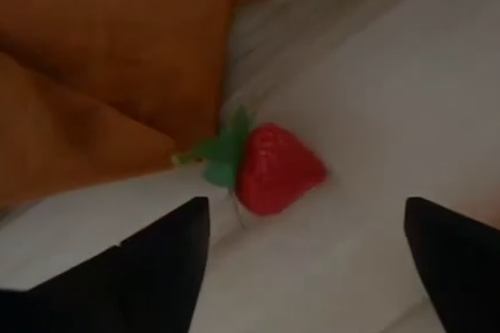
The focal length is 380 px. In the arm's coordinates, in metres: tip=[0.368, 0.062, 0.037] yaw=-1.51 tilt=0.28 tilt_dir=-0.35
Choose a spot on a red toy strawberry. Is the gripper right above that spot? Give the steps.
Red toy strawberry: pixel (276, 168)
Where the gripper would land: (297, 199)
Error right in the picture: about -0.008 m
Error up in the picture: about 0.012 m
Picture right, in the arm's axes = (cos(yaw), sin(yaw)) = (cos(-1.51), sin(-1.51)) = (0.061, -0.998)
Picture up, in the arm's axes = (-sin(yaw), cos(yaw)) = (0.998, 0.061)
Move = error right * picture right + error up * picture up = -0.008 * (0.061, -0.998) + 0.012 * (0.998, 0.061) = (0.011, 0.009) m
Target = tip + move = (0.368, 0.062) + (0.011, 0.009) = (0.379, 0.071) m
Distance to move = sqrt(0.011^2 + 0.009^2) = 0.014 m
Lined up (within 0.02 m)? 0.014 < 0.02, so yes
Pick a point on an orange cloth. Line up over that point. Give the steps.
Orange cloth: pixel (54, 57)
Where the gripper would land: (297, 199)
Error right in the picture: about -0.084 m
Error up in the picture: about 0.050 m
Picture right, in the arm's axes = (cos(yaw), sin(yaw)) = (cos(-1.51), sin(-1.51)) = (0.061, -0.998)
Picture up, in the arm's axes = (-sin(yaw), cos(yaw)) = (0.998, 0.061)
Move = error right * picture right + error up * picture up = -0.084 * (0.061, -0.998) + 0.050 * (0.998, 0.061) = (0.045, 0.087) m
Target = tip + move = (0.368, 0.062) + (0.045, 0.087) = (0.413, 0.149) m
Distance to move = sqrt(0.045^2 + 0.087^2) = 0.098 m
Lined up before moving (within 0.02 m)? 0.098 >= 0.02, so no
